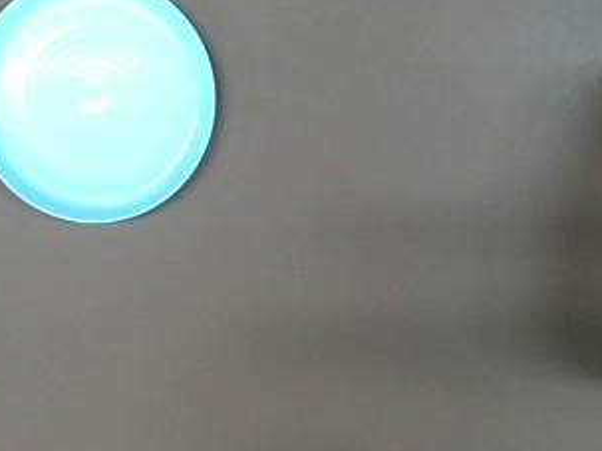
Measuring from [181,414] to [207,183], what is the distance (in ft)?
0.626

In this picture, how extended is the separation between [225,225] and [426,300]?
0.171m

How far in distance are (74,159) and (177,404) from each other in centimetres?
21.4

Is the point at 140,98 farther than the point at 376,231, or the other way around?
the point at 376,231

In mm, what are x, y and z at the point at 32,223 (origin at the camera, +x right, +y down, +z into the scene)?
(-212, -2, 588)

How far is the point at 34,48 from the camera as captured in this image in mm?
563

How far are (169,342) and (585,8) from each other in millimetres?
407

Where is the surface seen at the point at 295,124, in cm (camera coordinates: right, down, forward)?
(-0.6, -7.7, 60.0)

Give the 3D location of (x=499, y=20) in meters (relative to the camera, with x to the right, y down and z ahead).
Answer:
(0.146, -0.153, 0.606)

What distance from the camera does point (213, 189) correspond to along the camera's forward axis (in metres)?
0.600

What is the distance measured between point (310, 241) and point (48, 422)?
10.32 inches

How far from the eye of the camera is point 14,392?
60.5 centimetres

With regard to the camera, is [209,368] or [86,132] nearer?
[86,132]

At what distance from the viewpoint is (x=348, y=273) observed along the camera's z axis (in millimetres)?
620

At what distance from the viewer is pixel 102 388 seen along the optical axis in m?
0.612

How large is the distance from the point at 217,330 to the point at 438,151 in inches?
8.74

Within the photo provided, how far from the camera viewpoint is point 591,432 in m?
0.659

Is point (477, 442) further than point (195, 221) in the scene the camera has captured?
Yes

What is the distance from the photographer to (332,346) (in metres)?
0.627

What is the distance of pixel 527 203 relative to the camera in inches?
24.70

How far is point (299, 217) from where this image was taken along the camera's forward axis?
61.0cm
